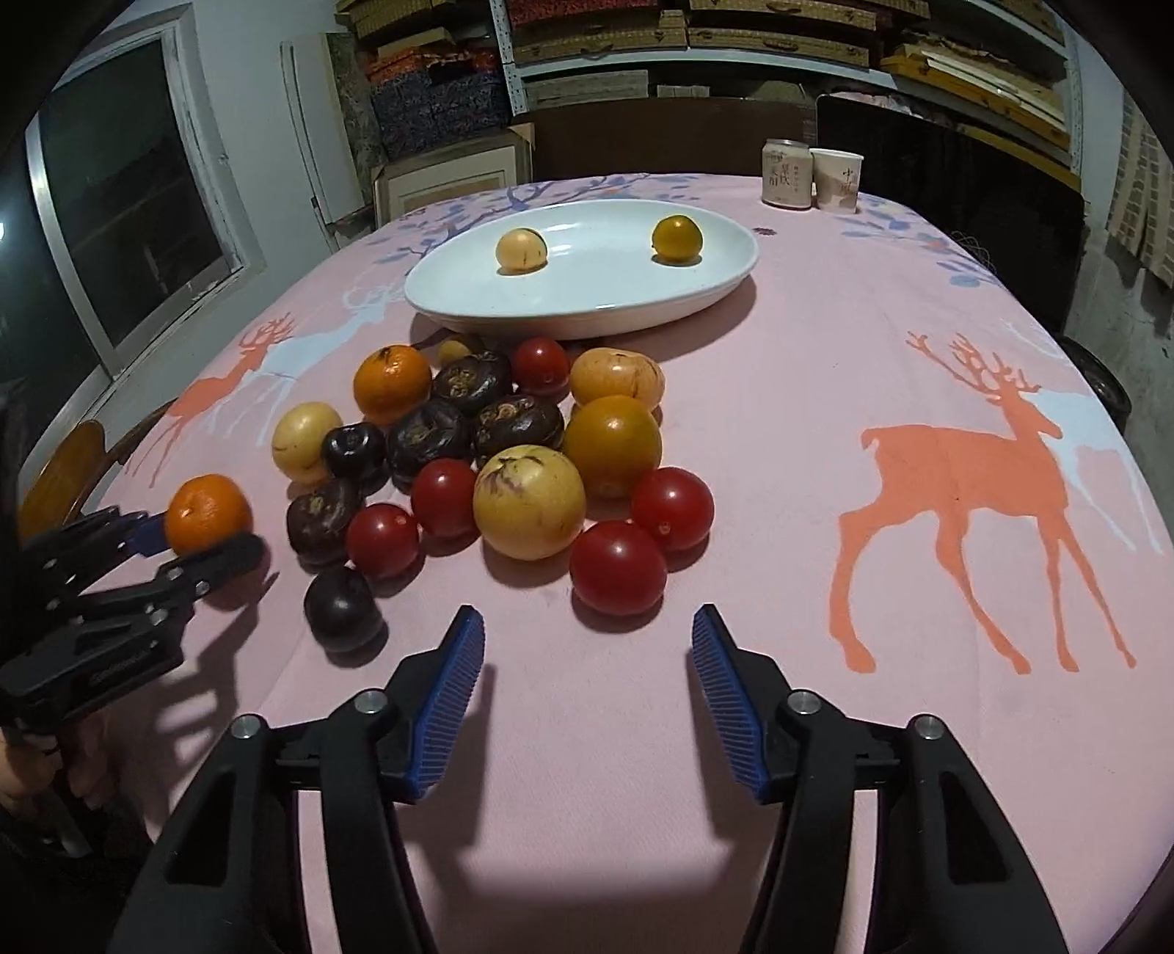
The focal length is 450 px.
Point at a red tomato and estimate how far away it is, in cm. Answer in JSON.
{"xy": [617, 564], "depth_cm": 13.2}
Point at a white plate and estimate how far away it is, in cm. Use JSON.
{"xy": [601, 279], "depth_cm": 30.0}
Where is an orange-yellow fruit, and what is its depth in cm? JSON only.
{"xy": [210, 508], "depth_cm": 14.2}
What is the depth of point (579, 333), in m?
0.227
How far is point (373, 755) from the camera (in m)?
0.061
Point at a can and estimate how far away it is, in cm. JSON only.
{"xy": [784, 157], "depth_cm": 38.4}
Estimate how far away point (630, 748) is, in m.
0.117
